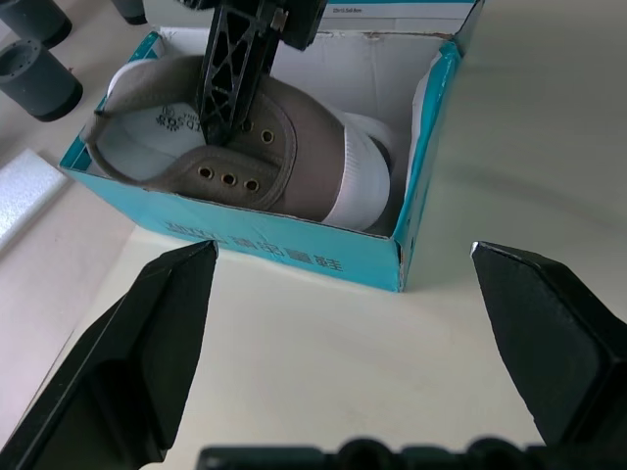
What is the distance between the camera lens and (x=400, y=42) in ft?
0.80

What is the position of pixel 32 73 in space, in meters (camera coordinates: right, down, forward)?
(-0.279, -0.161, 0.379)

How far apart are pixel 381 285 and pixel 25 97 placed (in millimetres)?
410

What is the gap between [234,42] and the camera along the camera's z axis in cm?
17.8

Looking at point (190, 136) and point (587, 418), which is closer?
point (587, 418)

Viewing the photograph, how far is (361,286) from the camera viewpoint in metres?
0.25

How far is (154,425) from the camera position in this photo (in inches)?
2.63

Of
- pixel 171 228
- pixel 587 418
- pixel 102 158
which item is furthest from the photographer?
pixel 171 228

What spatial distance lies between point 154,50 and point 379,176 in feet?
0.71

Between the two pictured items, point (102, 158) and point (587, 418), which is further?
point (102, 158)

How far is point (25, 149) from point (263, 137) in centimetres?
34.9

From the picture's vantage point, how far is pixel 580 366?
6.4cm

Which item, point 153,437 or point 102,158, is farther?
point 102,158

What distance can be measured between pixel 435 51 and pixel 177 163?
0.17 m

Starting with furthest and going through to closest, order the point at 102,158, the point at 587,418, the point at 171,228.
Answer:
the point at 171,228 > the point at 102,158 > the point at 587,418

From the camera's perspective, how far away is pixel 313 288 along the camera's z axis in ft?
0.85

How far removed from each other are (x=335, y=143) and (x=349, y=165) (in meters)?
0.01

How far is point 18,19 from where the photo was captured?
1.480 ft

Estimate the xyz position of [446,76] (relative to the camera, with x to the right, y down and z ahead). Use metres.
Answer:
(0.076, -0.091, 0.219)

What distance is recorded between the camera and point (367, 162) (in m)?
0.23

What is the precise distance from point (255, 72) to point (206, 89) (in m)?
0.03

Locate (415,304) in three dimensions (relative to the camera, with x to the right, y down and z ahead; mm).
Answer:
(64, 43, 240)

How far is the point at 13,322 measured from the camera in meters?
0.31
